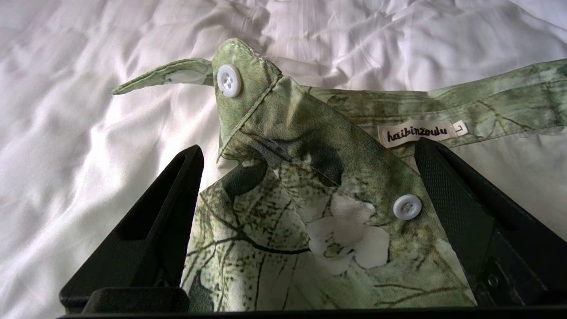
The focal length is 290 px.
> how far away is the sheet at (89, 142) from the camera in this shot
222mm
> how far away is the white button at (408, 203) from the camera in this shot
124mm
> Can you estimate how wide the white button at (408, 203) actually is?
12mm
